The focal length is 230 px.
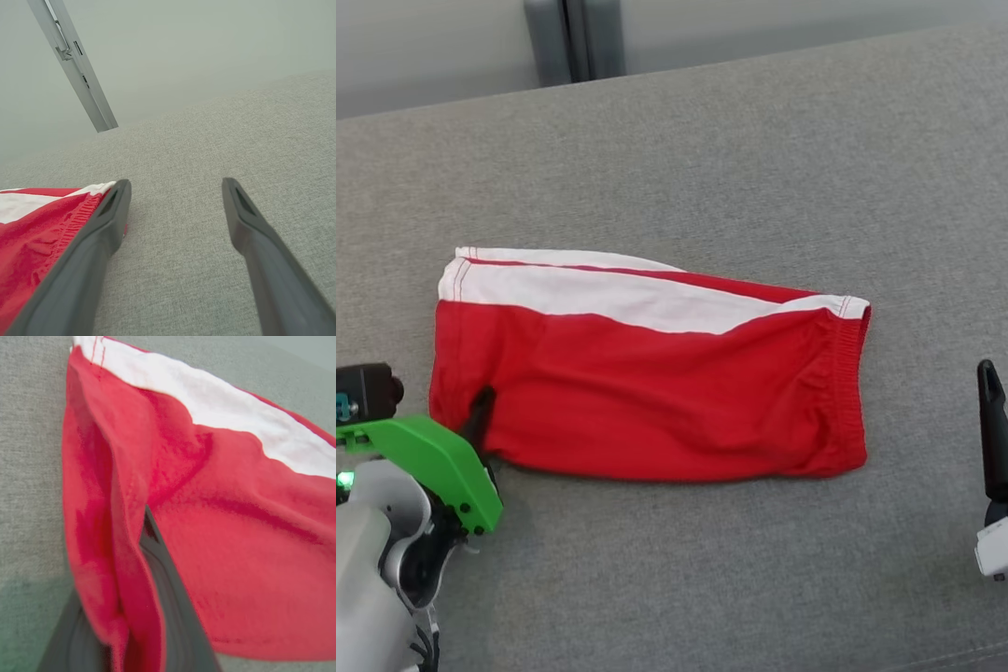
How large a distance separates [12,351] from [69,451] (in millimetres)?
72

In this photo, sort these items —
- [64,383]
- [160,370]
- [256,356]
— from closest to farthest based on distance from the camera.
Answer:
[64,383] < [160,370] < [256,356]

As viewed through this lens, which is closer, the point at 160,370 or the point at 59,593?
the point at 59,593

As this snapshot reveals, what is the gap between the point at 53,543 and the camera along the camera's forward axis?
0.086 m

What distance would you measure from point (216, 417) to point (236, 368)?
4.24 inches

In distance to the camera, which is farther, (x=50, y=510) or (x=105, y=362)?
(x=105, y=362)

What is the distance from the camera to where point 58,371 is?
0.116 metres

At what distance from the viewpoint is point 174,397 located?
13.6 centimetres

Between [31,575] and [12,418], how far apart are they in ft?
0.236

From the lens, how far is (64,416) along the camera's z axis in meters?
0.105

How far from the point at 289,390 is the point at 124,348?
213 millimetres

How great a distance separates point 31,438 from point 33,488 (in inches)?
1.00

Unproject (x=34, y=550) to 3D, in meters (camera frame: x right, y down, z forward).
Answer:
(-0.051, 0.018, 0.081)

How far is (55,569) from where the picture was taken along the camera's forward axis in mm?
83

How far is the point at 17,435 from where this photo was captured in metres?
0.091

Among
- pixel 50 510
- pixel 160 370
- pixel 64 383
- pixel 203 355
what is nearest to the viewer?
pixel 50 510

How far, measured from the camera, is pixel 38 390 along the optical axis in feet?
0.345

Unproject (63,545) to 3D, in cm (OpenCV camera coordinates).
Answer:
(-4.2, 1.7, 8.7)

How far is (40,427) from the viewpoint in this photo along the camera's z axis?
0.099 meters

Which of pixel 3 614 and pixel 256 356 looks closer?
pixel 3 614

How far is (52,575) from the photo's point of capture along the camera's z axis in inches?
3.23

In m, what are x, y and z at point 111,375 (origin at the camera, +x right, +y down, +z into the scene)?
(-0.030, -0.072, 0.120)

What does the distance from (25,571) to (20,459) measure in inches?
1.89
